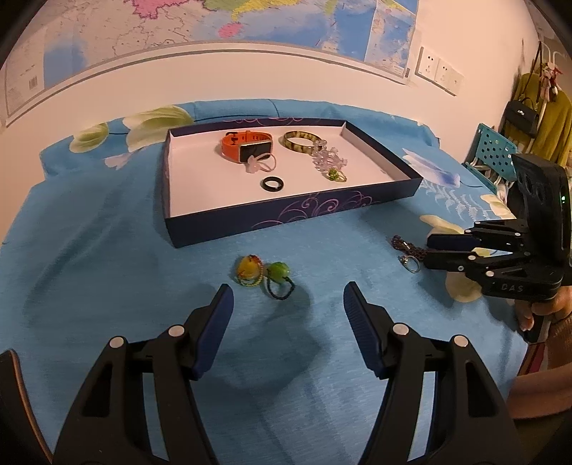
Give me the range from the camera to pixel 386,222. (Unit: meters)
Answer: about 0.215 m
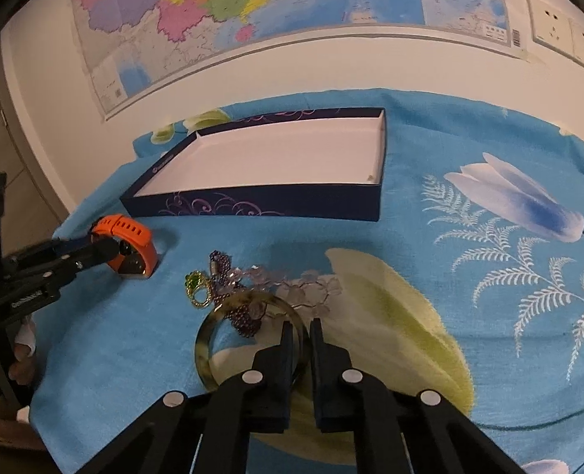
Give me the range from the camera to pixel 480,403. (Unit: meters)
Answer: about 0.071 m
